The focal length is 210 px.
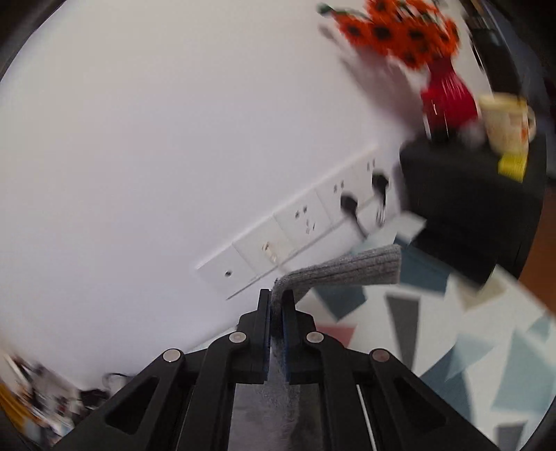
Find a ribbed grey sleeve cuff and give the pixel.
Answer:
(351,271)

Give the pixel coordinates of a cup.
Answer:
[507,125]

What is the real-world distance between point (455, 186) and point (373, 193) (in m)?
0.17

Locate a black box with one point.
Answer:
(469, 208)

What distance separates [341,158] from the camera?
339mm

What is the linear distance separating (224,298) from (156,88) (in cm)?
39.8

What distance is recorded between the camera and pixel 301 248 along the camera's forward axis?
392 mm

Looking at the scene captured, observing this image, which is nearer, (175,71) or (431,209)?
(175,71)

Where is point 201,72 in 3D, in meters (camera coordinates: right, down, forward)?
(-0.111, -0.241, 0.233)

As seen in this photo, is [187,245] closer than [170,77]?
No

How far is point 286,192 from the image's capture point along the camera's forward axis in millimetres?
344

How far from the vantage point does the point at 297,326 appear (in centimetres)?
8.8

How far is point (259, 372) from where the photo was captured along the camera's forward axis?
0.07 metres

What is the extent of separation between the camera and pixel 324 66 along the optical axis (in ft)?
0.87

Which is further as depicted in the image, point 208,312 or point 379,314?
point 208,312

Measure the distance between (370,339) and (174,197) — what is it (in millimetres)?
356

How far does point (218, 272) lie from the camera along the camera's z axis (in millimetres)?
375

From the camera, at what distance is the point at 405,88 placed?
303 mm

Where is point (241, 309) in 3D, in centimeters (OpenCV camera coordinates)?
(-7.1, 15.8, 42.2)

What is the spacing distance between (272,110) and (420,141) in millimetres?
262
